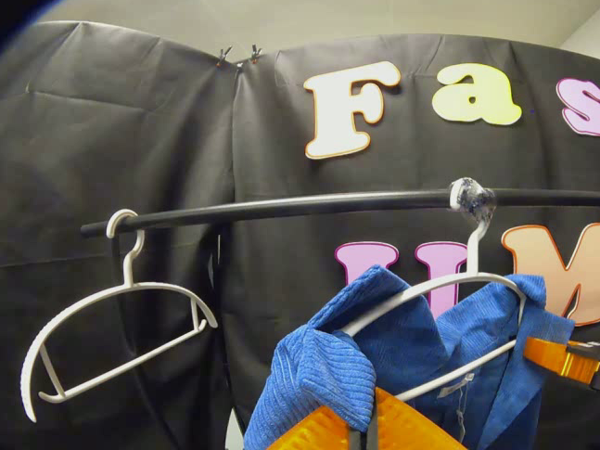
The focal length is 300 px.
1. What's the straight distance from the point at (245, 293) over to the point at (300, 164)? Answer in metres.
0.404 m.
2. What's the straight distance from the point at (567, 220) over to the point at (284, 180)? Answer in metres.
0.711 m.
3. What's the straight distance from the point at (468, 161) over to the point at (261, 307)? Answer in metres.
0.653 m.
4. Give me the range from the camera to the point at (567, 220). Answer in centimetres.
46.1 cm.
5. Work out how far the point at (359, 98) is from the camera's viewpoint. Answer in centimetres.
74.8 cm.
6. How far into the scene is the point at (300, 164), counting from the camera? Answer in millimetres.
772 mm.
